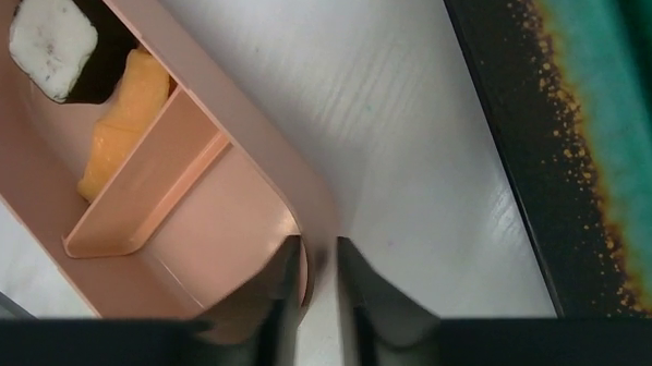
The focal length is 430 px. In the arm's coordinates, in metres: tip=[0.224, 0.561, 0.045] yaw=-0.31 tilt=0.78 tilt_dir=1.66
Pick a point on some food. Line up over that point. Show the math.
Food: at (70, 43)
Where the gripper would land: (319, 246)
Error right in the picture ≈ -0.103 m
Error up in the picture ≈ 0.075 m
Picture right, in the arm's axes = (cos(yaw), sin(yaw)) = (cos(-0.31), sin(-0.31)) = (0.952, -0.305)
Picture up, in the arm's axes = (-sin(yaw), cos(yaw)) = (0.305, 0.952)
Move = error right × picture right + error up × picture up = -0.103 × (0.952, -0.305) + 0.075 × (0.305, 0.952) = (-0.075, 0.103) m
Goal = tip + move = (0.224, 0.561) + (-0.075, 0.103) = (0.149, 0.664) m
Length of the move = √((-0.075)² + 0.103²) = 0.127 m
Lined up to begin with (within 0.02 m)? 0.127 ≥ 0.02, so no
